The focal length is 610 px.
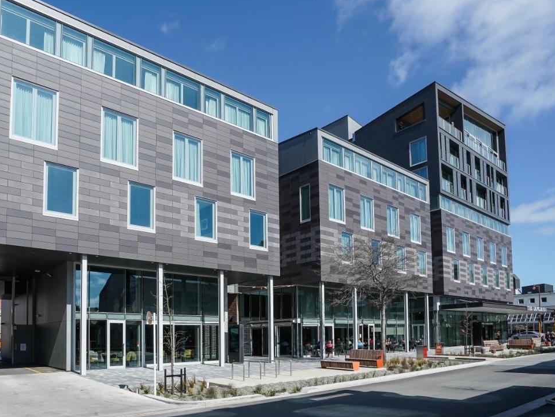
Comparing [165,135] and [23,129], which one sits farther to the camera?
[165,135]

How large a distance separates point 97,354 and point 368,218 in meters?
25.2

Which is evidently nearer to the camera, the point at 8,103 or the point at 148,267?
the point at 8,103

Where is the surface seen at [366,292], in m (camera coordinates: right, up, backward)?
(5.71, -5.38, -39.58)

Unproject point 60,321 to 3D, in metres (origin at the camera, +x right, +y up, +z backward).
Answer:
(-10.46, -5.46, -29.23)

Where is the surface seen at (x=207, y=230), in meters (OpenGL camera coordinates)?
(-3.84, -1.19, -33.13)

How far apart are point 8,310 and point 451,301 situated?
42.1 meters

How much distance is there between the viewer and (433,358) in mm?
40096

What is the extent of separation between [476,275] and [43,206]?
169 feet

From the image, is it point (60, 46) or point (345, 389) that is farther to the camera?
point (60, 46)

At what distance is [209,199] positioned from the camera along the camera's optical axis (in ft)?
109

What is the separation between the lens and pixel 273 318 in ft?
137

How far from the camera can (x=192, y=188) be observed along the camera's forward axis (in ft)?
106

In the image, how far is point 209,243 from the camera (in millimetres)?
33028

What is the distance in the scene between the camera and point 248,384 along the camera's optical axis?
23.8 m

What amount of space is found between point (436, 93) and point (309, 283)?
2739 cm

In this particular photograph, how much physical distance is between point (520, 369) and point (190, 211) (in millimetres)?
19091

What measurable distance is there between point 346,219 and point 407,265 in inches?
280

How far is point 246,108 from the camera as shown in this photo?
121ft

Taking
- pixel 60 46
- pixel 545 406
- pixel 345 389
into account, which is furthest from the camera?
pixel 60 46

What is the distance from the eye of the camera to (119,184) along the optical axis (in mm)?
28834

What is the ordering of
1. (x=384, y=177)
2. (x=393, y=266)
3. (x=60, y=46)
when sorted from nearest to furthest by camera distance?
(x=60, y=46)
(x=393, y=266)
(x=384, y=177)

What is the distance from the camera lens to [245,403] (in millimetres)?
19001
